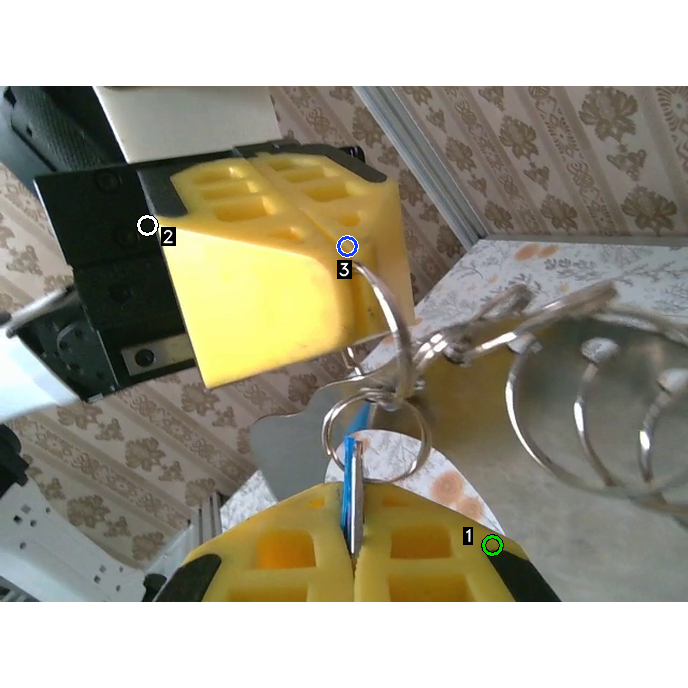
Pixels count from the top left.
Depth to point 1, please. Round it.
6 centimeters.
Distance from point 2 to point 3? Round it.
8 centimeters.
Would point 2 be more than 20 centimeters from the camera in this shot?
No.
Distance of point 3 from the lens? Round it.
7 centimeters.
